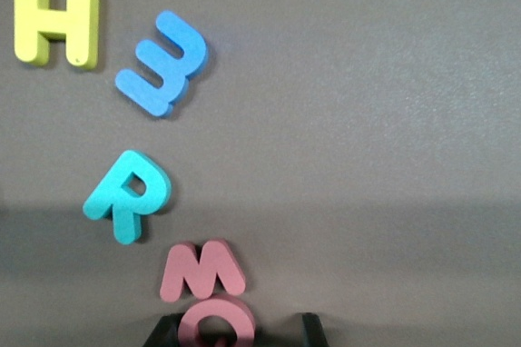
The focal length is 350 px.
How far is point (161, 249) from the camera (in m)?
0.153
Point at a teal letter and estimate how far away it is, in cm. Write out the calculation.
Pixel: (113, 194)
Opposite edges: (112, 218), (155, 164)
Apparent size = √((155 − 112)² + (218 − 164)²) = 69 px
True size ≈ 2.8 cm
Distance from the camera = focal length × true size ÷ apparent size = 350 × 2.8 ÷ 69 = 14.2 cm
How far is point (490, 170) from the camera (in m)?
0.147
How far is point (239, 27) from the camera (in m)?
0.143
